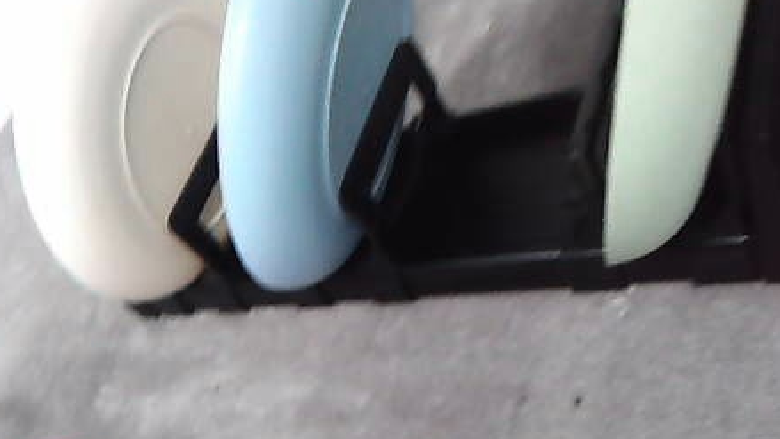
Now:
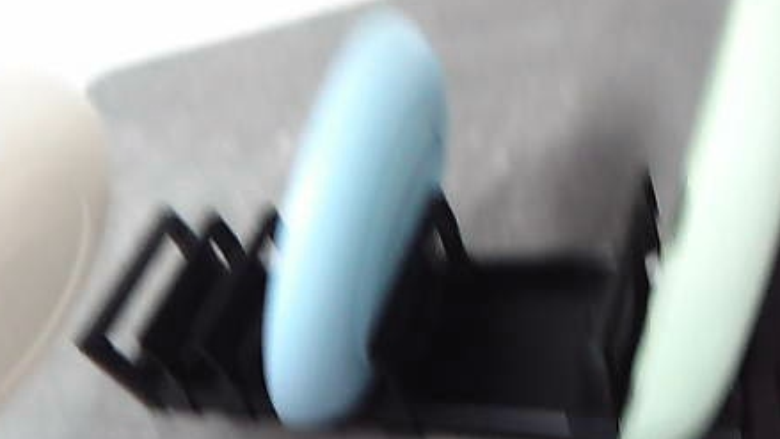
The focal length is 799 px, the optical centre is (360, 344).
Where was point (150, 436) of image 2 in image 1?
[143, 341]
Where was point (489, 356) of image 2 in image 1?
[479, 209]
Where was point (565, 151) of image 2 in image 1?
[551, 1]
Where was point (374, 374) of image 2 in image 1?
[355, 234]
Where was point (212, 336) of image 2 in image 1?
[190, 218]
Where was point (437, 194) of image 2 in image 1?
[410, 37]
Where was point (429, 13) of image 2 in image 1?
out of view
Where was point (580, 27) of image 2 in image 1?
out of view
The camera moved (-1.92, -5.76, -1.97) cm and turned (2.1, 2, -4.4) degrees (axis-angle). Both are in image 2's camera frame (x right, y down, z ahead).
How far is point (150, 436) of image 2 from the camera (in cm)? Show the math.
In image 1: (143, 341)
Lens distortion: small
With the camera's turn undone = (143, 341) rotated by (-2.1, -2, 4.4) degrees = (112, 352)
Parallax in y = 352 - 436 = -84 px
Pixels from centre = 352 - 344 = 8 px
Depth = (focal length * move down - pixels from centre * move ahead) / parallax = (799 * (-5.76) - 8 * (-1.97)) / (-84) = (-4602.24 - (-15.76)) / (-84) = -4586.48 / (-84) = 54.6 cm
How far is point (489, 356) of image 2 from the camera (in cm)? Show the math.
In image 1: (479, 209)
Lens distortion: small
With the camera's turn undone = (479, 209) rotated by (-2.1, -2, 4.4) degrees = (459, 248)
Parallax in y = 248 - 356 = -108 px
Pixels from centre = 248 - 344 = -96 px
Depth = (focal length * move down - pixels from centre * move ahead) / parallax = (799 * (-5.76) - (-96) * (-1.97)) / (-108) = (-4602.24 - 189.12) / (-108) = -4791.36 / (-108) = 44.4 cm
